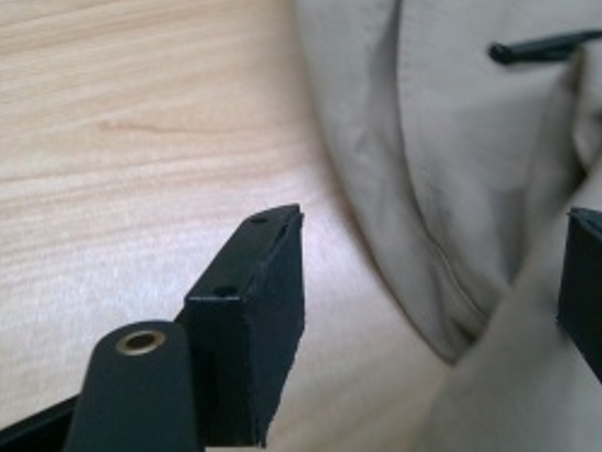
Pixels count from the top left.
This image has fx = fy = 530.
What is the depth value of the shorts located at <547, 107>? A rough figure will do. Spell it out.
one hundred seventy-two millimetres
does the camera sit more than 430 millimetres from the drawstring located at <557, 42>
no
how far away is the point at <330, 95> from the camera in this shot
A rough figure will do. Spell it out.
one hundred seventy-five millimetres
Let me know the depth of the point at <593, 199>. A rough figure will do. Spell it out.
one hundred forty-nine millimetres
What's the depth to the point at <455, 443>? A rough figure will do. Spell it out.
one hundred fourteen millimetres
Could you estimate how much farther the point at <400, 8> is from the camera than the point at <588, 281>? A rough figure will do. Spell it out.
one hundred five millimetres
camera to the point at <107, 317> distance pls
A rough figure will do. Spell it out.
one hundred fifty-three millimetres
